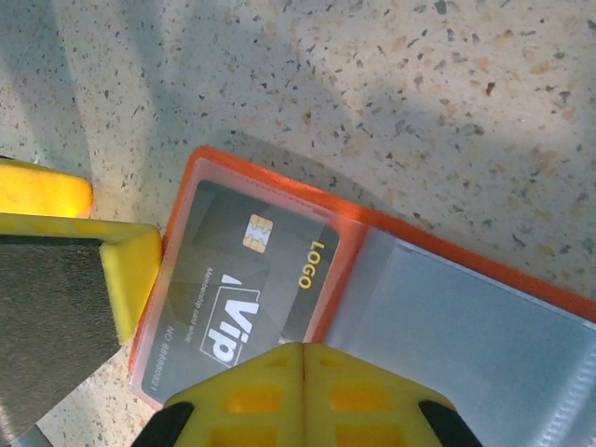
<question>I want to know how far the dark VIP card at (x=244, y=277) is from the camera. Report lengths in meters. Digits only.</question>
<answer>0.120</answer>
<question>What's the camera depth reading for the spot at pixel (x=387, y=137) (meters)? Digits only.</question>
<answer>0.115</answer>
<question>At what distance from the camera does the spot at pixel (x=275, y=29) appear (meters)? Digits only.</question>
<answer>0.134</answer>
